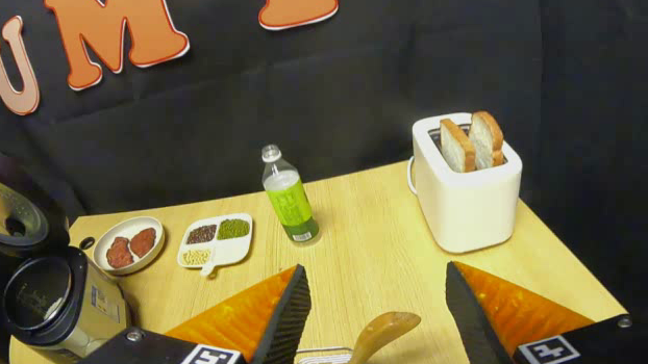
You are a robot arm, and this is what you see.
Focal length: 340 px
Tell me the distance from the camera to the white toaster at (x=467, y=188). (in cm) No need to be exact. Don't use digits. forty centimetres
Tell me the distance from the camera to the small plate at (x=128, y=245). (in cm) No need to be exact. Don't use digits. sixty-eight centimetres
Tell me the distance from the camera to the green-labelled bottle at (x=289, y=197). (in cm) No need to be exact. Don't use digits. fifty-four centimetres
Tell me the distance from the camera to the wooden table at (x=376, y=240). (in cm) No need to be exact. Don't use digits. fifty-seven centimetres
Tell me the distance from the camera to the spot at pixel (x=370, y=216). (in cm) No need to be exact. Don't use digits. sixty-three centimetres
Tell me the distance from the camera to the spot at pixel (x=616, y=2). (in cm) No need to be exact. Don't use digits. thirty-eight centimetres
How far does the camera sit from the spot at pixel (x=478, y=125) in cm? No need to be exact. Don't use digits. forty-three centimetres
Along the viewing direction, how far away is the spot at pixel (x=499, y=165) in cm? No need to be exact. Don't use digits. thirty-nine centimetres
